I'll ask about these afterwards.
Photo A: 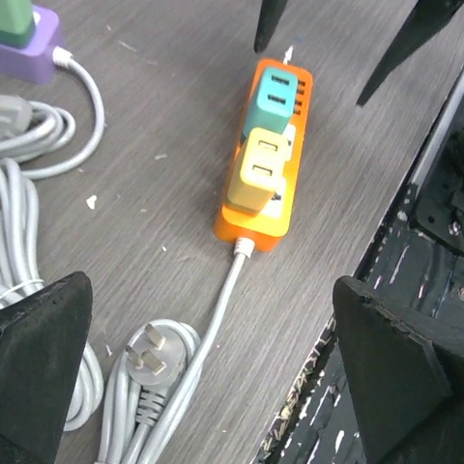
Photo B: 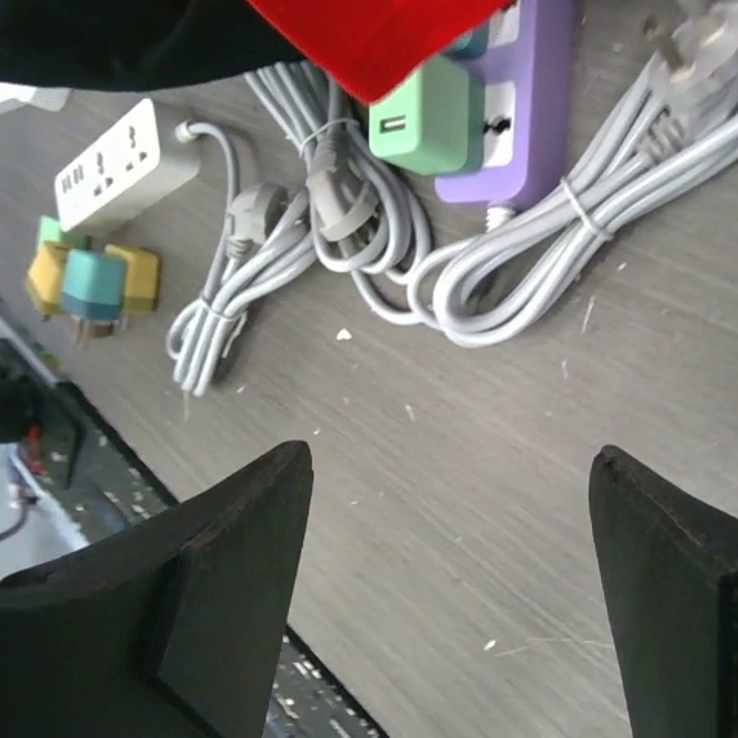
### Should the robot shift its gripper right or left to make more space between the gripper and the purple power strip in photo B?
left

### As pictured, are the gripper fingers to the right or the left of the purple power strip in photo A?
right

